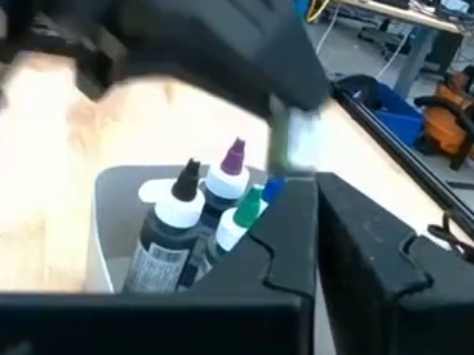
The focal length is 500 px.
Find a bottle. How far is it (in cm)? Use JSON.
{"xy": [168, 232], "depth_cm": 29.5}
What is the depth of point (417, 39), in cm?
318.0
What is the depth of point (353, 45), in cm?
429.3
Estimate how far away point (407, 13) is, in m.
2.738
